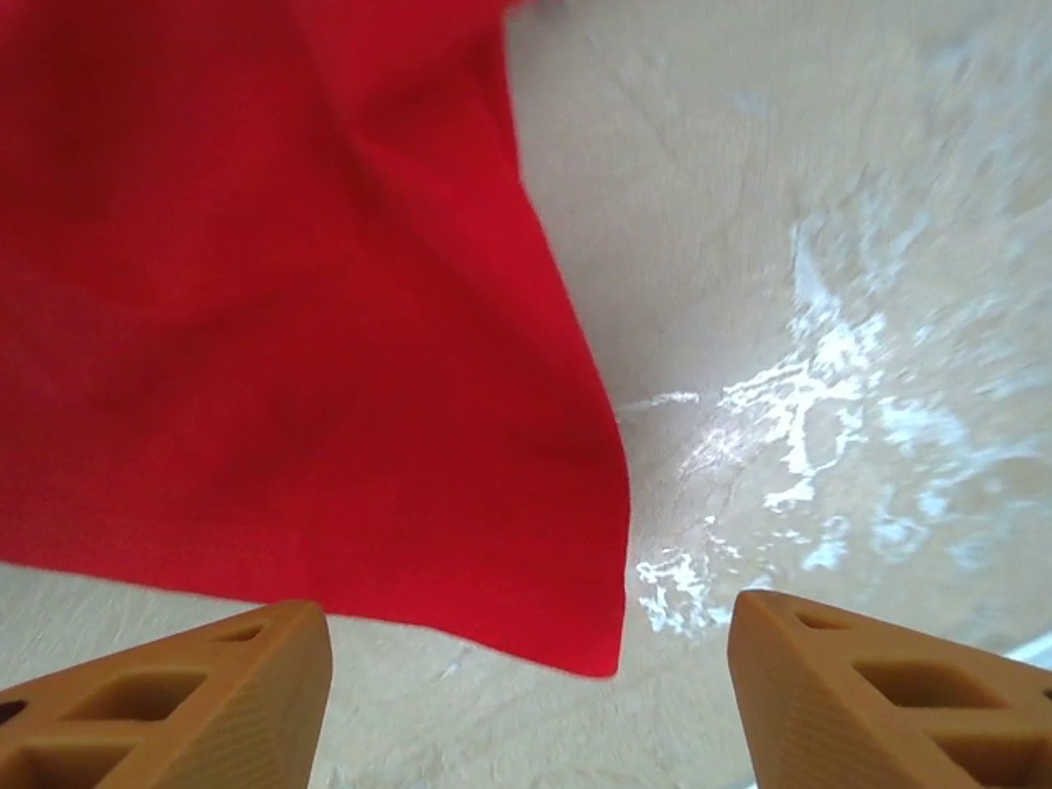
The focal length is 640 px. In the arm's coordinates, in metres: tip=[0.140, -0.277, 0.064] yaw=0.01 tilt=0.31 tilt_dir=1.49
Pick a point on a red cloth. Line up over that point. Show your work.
Red cloth: pixel (298, 370)
Going straight down, the gripper lands at: (518, 513)
Gap right in the image ≈ -0.047 m
Gap up in the image ≈ 0.032 m
Image right, in the arm's axes = (cos(yaw), sin(yaw)) = (cos(0.01), sin(0.01)) = (1.000, 0.010)
Image up, in the arm's axes = (-sin(yaw), cos(yaw)) = (-0.010, 1.000)
Move = gap right * image right + gap up * image up = -0.047 * (1.000, 0.010) + 0.032 * (-0.010, 1.000) = (-0.047, 0.032) m
Target = tip + move = (0.140, -0.277) + (-0.047, 0.032) = (0.093, -0.245) m
Distance to move = sqrt((-0.047)^2 + 0.032^2) = 0.057 m
Lined up to begin with (within 0.02 m)? 0.057 >= 0.02, so no
